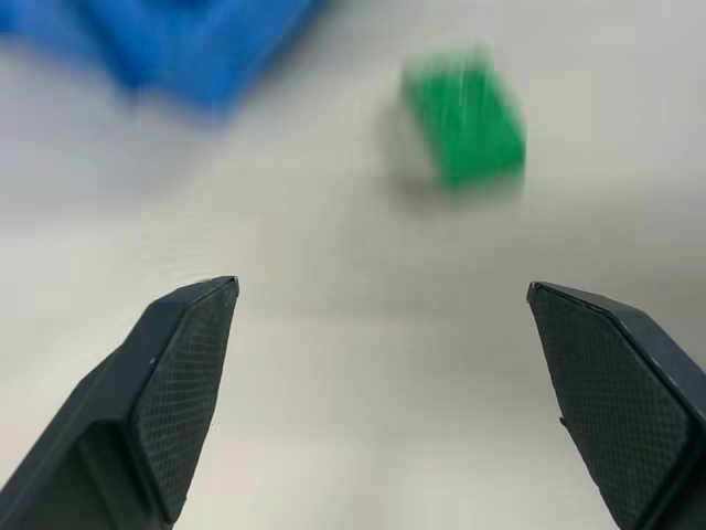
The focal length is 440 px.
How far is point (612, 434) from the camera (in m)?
0.071
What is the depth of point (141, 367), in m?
0.061
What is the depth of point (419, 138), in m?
0.178
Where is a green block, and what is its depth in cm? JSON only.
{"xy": [471, 127], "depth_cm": 16.8}
